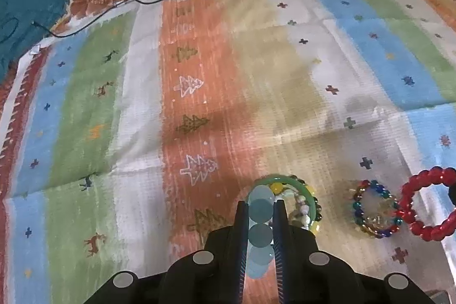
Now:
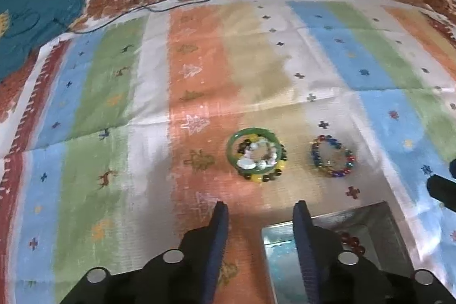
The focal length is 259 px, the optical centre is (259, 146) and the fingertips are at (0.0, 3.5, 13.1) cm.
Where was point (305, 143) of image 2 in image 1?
[343, 192]
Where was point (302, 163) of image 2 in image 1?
[340, 221]
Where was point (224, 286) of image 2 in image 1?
out of view
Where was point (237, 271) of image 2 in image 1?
out of view
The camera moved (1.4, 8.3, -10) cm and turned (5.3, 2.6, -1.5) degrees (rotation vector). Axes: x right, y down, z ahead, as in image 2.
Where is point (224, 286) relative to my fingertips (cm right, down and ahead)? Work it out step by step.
Same point in image 1: out of view, so can't triangulate
Depth by eye ~ 24.6 cm
Right of the camera ~ -3.8 cm
Down from the camera ~ 14.9 cm
Offset = (right, down, depth) - fingertips = (-3.8, 14.9, 24.6) - (0.0, 3.5, 13.1) = (-3.8, 11.4, 11.5) cm
If I closed now, would that point be between the fingertips? no
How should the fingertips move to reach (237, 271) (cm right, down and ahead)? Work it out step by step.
Same point in image 1: out of view, so can't triangulate
Depth by eye ~ 25.9 cm
Right of the camera ~ -2.5 cm
Down from the camera ~ 13.6 cm
Offset = (right, down, depth) - fingertips = (-2.5, 13.6, 25.9) - (0.0, 3.5, 13.1) = (-2.5, 10.1, 12.8) cm
If I closed now, would that point be between the fingertips? no
